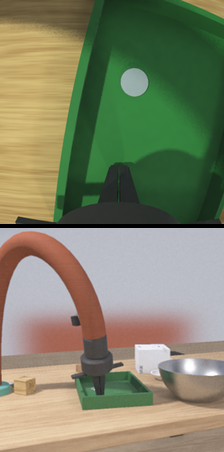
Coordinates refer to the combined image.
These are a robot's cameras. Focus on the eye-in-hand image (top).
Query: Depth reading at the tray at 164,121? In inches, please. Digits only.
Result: 6.6
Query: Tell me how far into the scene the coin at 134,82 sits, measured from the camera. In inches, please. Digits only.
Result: 6.3
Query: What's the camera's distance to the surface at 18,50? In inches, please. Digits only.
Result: 6.0
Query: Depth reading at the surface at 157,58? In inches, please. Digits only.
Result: 6.5
